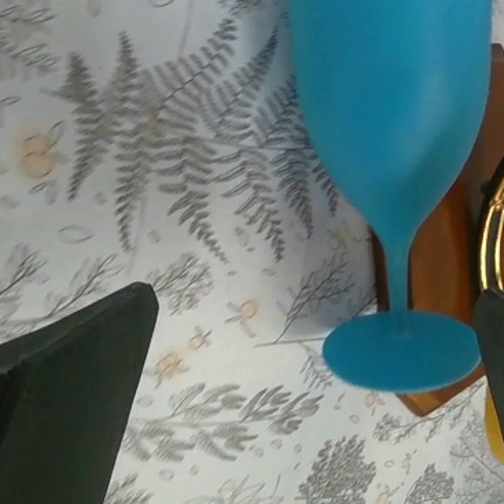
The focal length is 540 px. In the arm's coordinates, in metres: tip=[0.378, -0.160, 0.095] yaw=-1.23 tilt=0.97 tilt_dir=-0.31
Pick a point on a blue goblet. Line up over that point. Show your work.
Blue goblet: pixel (390, 22)
Where the gripper would land: (170, 250)
Offset right in the picture ~ 0.045 m
Offset up in the picture ~ 0.081 m
Picture right, in the arm's axes = (cos(yaw), sin(yaw)) = (cos(-1.23), sin(-1.23)) = (0.334, -0.942)
Picture up, in the arm's axes = (-sin(yaw), cos(yaw)) = (0.942, 0.334)
Move = offset right * picture right + offset up * picture up = 0.045 * (0.334, -0.942) + 0.081 * (0.942, 0.334) = (0.091, -0.015) m
Target = tip + move = (0.378, -0.160) + (0.091, -0.015) = (0.469, -0.175) m
Length of the move = sqrt(0.091**2 + (-0.015)**2) = 0.092 m
Lined up before the move (within 0.02 m)? 0.092 >= 0.02, so no
